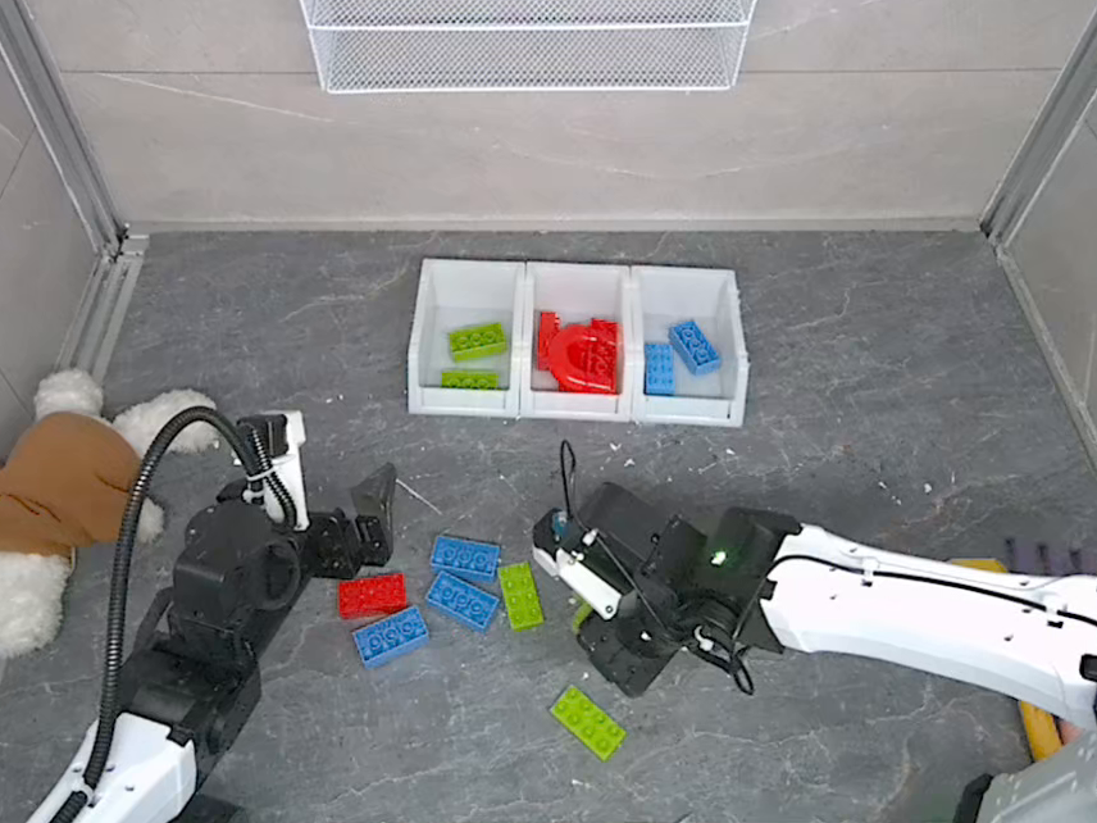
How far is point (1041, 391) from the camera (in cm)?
107.9
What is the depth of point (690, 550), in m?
0.650
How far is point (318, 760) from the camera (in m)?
0.820
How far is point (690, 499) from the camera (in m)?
0.984
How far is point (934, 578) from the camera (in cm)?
51.7
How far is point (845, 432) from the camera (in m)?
1.037
